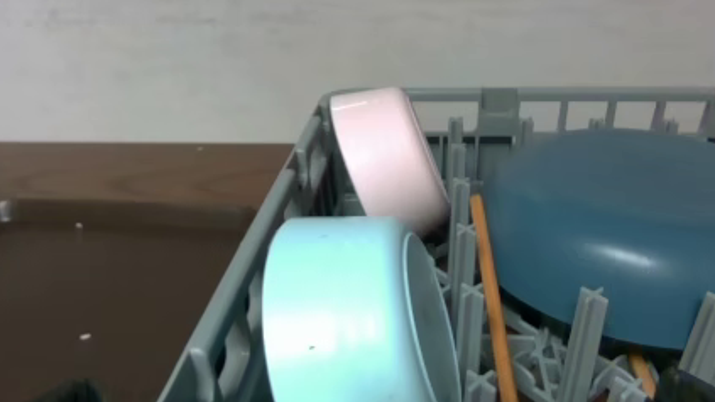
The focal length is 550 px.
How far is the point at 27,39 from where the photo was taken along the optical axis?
62.3 cm

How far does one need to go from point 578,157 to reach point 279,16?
362 mm

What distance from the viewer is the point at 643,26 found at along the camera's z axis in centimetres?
53.6

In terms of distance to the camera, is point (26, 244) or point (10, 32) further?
point (10, 32)

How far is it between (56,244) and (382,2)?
0.377m

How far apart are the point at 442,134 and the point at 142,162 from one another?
1.110 feet

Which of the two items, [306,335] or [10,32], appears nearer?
[306,335]

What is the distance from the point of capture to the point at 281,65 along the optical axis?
600 millimetres

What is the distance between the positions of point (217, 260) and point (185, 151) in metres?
0.250

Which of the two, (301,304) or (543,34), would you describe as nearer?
(301,304)

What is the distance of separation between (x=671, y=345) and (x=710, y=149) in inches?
5.99

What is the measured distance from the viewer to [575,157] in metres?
0.338

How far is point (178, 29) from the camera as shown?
0.597 m

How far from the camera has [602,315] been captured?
238 millimetres

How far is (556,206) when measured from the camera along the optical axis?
29.4 cm

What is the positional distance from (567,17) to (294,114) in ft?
0.985

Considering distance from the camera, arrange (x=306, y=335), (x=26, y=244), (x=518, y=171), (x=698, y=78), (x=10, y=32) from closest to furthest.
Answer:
(x=306, y=335) → (x=518, y=171) → (x=26, y=244) → (x=698, y=78) → (x=10, y=32)

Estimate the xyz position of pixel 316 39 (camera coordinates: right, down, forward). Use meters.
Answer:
(-0.042, -0.169, 0.582)

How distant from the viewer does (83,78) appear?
63.7 centimetres

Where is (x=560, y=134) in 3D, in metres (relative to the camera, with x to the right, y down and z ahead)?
(0.141, -0.046, 0.381)

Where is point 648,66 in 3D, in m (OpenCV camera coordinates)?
(0.295, -0.136, 0.552)

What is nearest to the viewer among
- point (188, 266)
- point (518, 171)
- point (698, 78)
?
point (518, 171)

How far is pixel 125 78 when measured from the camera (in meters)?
0.630
